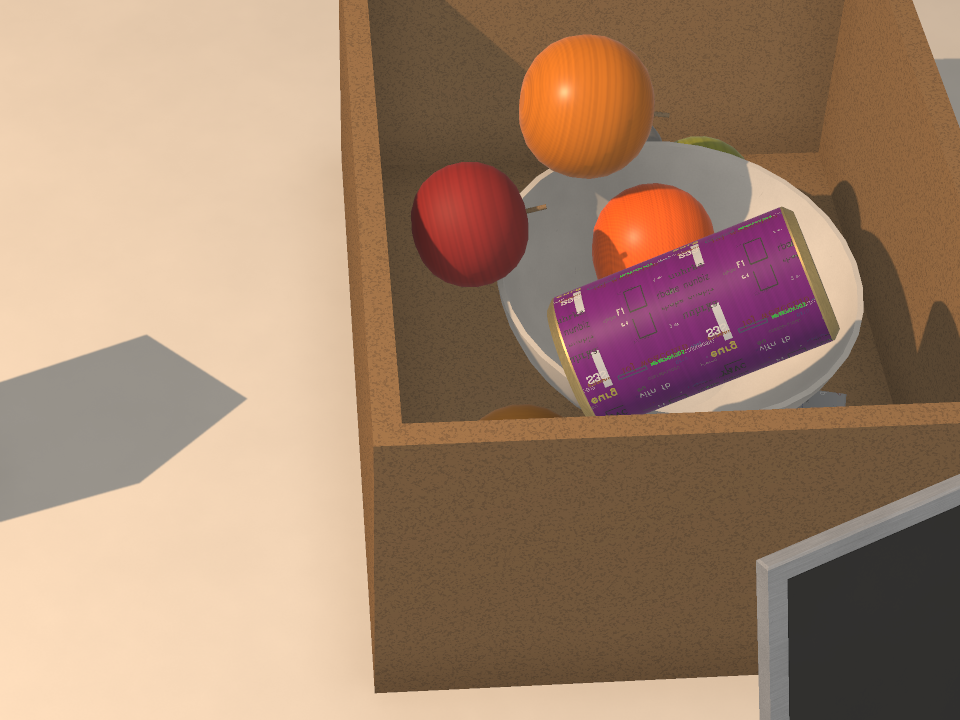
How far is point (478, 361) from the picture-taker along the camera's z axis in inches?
48.76

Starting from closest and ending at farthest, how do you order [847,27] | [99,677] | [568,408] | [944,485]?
[944,485] < [99,677] < [568,408] < [847,27]

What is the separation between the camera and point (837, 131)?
52.23 inches

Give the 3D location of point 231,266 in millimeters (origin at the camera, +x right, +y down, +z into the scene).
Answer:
(-141, -53, 1292)

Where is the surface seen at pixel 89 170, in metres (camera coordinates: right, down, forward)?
(-0.231, -0.112, 1.348)

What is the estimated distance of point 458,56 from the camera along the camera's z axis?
4.277ft

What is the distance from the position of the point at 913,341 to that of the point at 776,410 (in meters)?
0.221

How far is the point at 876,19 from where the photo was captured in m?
1.230

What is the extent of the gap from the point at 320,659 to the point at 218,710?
5.6cm

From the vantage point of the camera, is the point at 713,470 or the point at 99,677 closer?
the point at 713,470

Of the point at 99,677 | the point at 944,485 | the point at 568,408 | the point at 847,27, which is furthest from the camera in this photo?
the point at 847,27

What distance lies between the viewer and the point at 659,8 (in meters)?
1.292

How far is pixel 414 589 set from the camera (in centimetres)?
102.9

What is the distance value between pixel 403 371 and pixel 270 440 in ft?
0.279

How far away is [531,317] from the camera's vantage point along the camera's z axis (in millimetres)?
1174

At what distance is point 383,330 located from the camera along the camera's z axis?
39.85 inches

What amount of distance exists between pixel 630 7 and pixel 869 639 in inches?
19.25

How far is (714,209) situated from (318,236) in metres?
0.238

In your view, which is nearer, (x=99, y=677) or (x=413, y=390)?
(x=99, y=677)

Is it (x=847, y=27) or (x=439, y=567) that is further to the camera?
(x=847, y=27)

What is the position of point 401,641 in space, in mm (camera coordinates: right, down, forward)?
(-36, 130, 1054)

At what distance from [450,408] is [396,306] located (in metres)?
0.084

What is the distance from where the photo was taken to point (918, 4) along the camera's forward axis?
1494 millimetres
